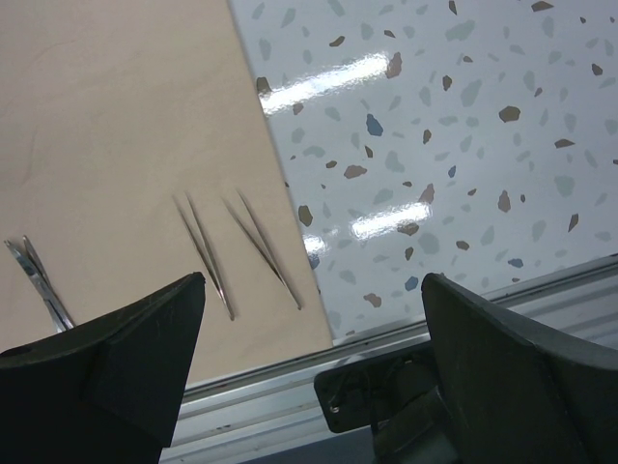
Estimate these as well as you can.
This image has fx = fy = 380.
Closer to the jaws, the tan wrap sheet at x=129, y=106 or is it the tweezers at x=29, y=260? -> the tan wrap sheet
